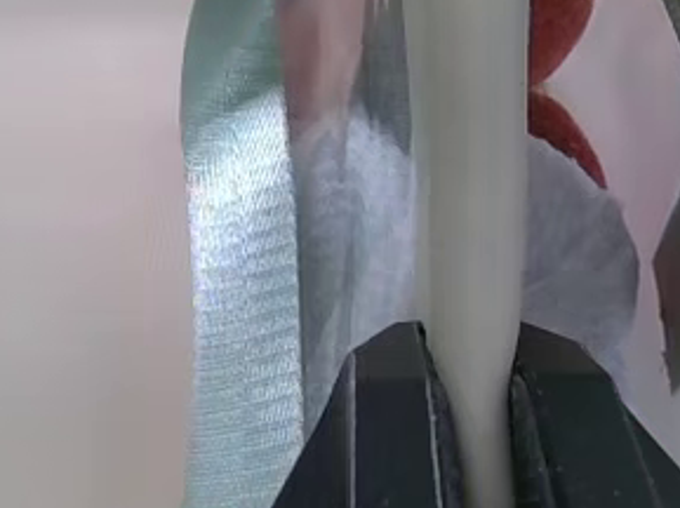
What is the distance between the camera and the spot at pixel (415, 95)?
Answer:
3.5 inches.
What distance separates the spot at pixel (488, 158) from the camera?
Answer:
3.2 inches.
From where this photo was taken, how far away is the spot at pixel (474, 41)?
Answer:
3.3 inches.
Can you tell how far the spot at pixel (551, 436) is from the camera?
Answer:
2.7 inches.
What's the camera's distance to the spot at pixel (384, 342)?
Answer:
3.2 inches.
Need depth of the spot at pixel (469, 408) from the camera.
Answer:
2.9 inches.
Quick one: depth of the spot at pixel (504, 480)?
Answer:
2.8 inches.
